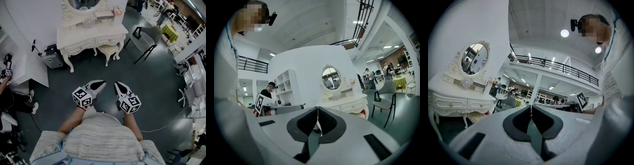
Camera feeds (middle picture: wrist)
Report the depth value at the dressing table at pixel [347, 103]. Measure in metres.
around 0.659 m
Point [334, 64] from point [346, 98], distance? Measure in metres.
around 0.854 m
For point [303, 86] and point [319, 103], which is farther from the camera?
point [303, 86]
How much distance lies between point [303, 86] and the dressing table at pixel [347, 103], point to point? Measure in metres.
around 1.181 m
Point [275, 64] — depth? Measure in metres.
around 1.905 m
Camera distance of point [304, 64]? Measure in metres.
around 1.432 m
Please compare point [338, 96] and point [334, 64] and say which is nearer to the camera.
point [338, 96]
